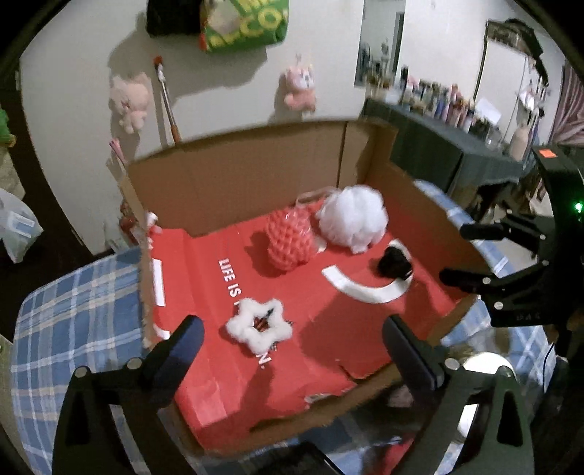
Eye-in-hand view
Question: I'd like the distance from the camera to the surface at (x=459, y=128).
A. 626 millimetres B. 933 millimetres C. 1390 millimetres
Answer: B.

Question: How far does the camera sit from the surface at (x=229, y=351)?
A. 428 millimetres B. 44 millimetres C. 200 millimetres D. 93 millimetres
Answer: C.

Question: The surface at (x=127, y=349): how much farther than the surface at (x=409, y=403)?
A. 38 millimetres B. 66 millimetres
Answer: B.

